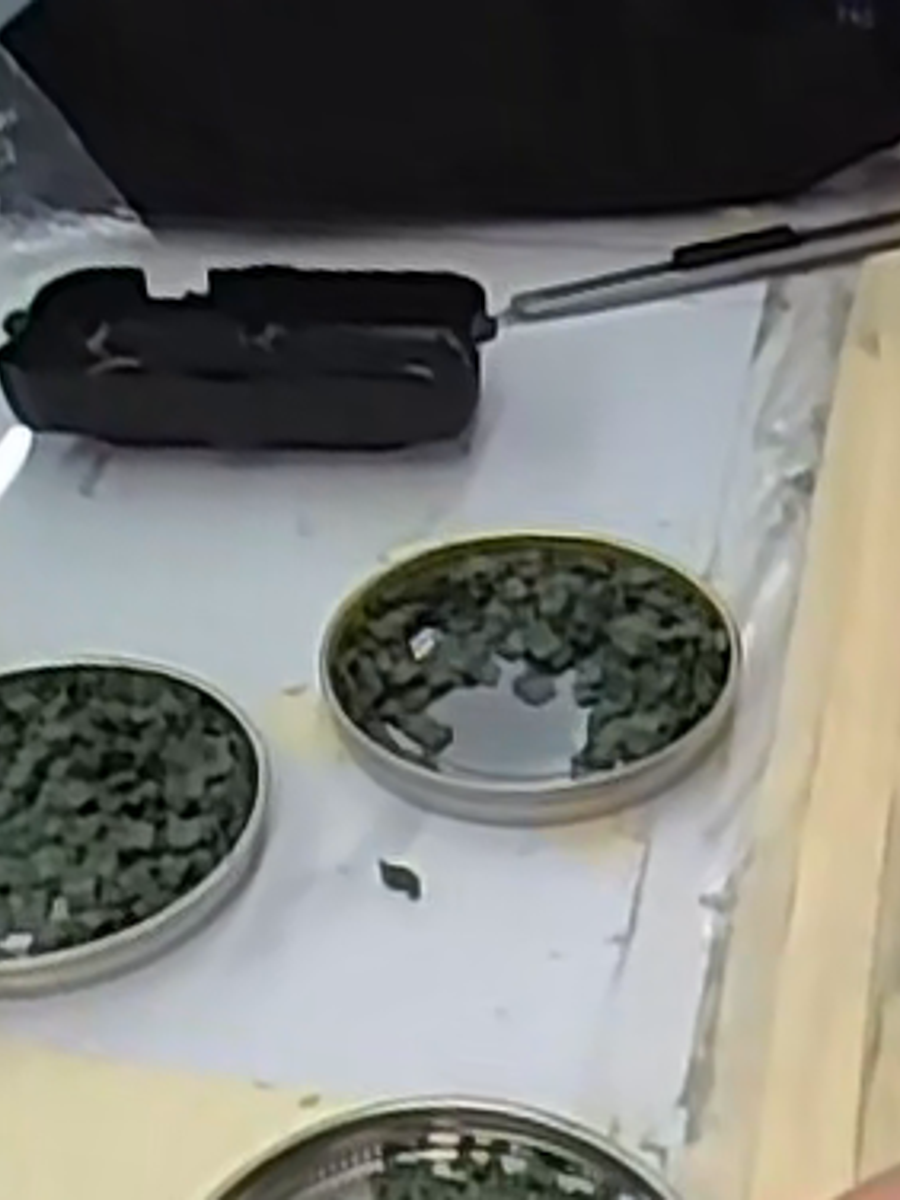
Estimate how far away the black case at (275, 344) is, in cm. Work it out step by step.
Endpoints: (0, 357), (481, 357)
Actual size ≈ 11.5 cm
Size in the image = 481 - 0 = 481 px
Focal length ≈ 2010 px
Depth = focal length · actual size / size in the image = 2010 · 11.5 / 481 = 48.1 cm
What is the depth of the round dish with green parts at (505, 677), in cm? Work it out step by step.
Endpoints: (318, 672), (740, 672)
Actual size ≈ 8.2 cm
Size in the image = 740 - 318 = 422 px
Depth = focal length · actual size / size in the image = 2010 · 8.2 / 422 = 39.1 cm
